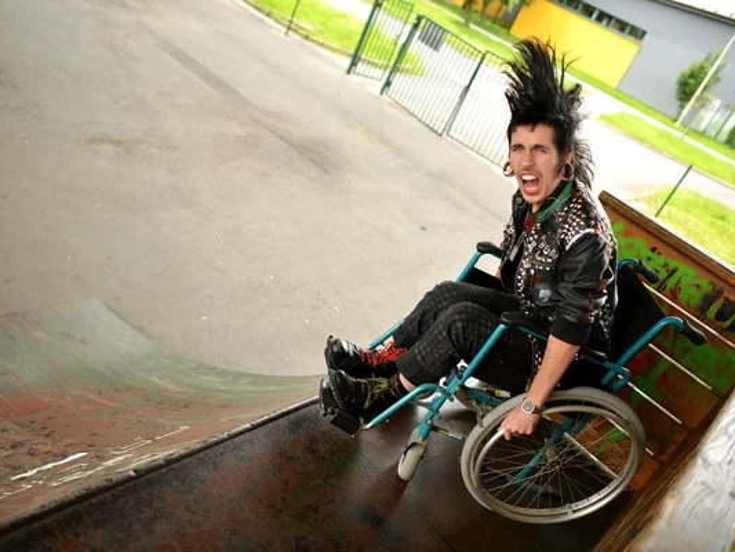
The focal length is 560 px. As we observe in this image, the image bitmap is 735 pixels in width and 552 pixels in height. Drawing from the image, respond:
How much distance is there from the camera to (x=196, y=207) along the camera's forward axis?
5.08 meters

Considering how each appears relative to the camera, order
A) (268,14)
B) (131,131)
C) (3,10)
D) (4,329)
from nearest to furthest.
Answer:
1. (4,329)
2. (131,131)
3. (3,10)
4. (268,14)

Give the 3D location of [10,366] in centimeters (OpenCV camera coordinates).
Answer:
(-187, 47, 286)

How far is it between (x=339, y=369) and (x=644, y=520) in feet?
5.63

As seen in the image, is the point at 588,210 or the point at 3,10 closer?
the point at 588,210

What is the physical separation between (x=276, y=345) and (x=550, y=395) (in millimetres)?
2243

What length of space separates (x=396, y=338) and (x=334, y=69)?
31.8 feet

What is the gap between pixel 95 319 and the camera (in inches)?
138

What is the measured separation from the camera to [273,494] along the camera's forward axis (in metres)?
2.26

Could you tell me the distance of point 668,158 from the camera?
61.9 feet

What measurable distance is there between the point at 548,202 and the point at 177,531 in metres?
1.93

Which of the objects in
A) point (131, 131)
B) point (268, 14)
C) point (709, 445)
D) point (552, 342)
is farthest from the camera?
point (268, 14)

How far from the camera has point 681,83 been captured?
32.3 metres

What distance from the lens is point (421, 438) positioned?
2.55m

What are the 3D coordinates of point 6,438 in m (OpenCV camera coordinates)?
(-1.53, 0.68, 2.31)

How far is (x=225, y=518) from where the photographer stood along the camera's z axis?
208 cm

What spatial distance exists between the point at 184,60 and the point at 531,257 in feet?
24.7

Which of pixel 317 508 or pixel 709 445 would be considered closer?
pixel 709 445

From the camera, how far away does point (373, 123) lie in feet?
30.5

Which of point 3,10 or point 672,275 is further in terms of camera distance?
point 3,10

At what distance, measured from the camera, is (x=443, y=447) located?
9.58ft

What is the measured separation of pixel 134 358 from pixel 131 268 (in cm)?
98

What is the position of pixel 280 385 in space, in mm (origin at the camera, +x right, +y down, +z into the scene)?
(-528, 666, 3373)
